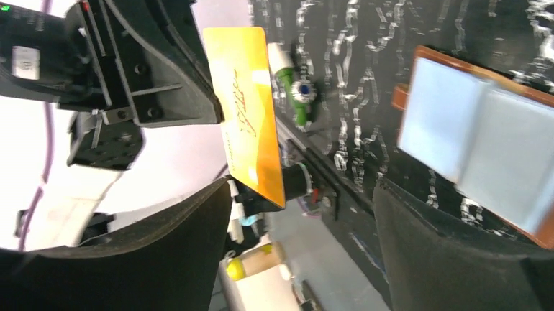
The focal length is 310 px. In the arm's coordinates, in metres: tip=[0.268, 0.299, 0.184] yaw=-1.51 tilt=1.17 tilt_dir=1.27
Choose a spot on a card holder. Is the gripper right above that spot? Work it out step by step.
Card holder: pixel (514, 142)
Where the gripper would land: (517, 119)
Gap right in the picture ≈ 0.002 m
Gap up in the picture ≈ -0.017 m
Picture right, in the arm's axes = (cos(yaw), sin(yaw)) = (cos(-1.51), sin(-1.51)) = (0.061, -0.998)
Picture up, in the arm's axes = (-sin(yaw), cos(yaw)) = (0.998, 0.061)
Move = gap right × picture right + gap up × picture up = 0.002 × (0.061, -0.998) + (-0.017) × (0.998, 0.061) = (-0.017, -0.003) m
Goal = tip + move = (0.268, 0.299) + (-0.017, -0.003) = (0.251, 0.296) m
Length of the move = √((-0.017)² + (-0.003)²) = 0.017 m
Lined up (within 0.02 m)? 0.017 < 0.02, so yes
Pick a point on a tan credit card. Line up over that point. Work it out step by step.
Tan credit card: pixel (236, 44)
Where the gripper would land: (517, 119)
Gap right in the picture ≈ -0.036 m
Gap up in the picture ≈ 0.058 m
Picture right, in the arm's axes = (cos(yaw), sin(yaw)) = (cos(-1.51), sin(-1.51)) = (0.061, -0.998)
Picture up, in the arm's axes = (-sin(yaw), cos(yaw)) = (0.998, 0.061)
Move = gap right × picture right + gap up × picture up = -0.036 × (0.061, -0.998) + 0.058 × (0.998, 0.061) = (0.056, 0.039) m
Goal = tip + move = (0.268, 0.299) + (0.056, 0.039) = (0.324, 0.338) m
Length of the move = √(0.056² + 0.039²) = 0.068 m
Already lined up (within 0.02 m)? 0.068 ≥ 0.02, so no
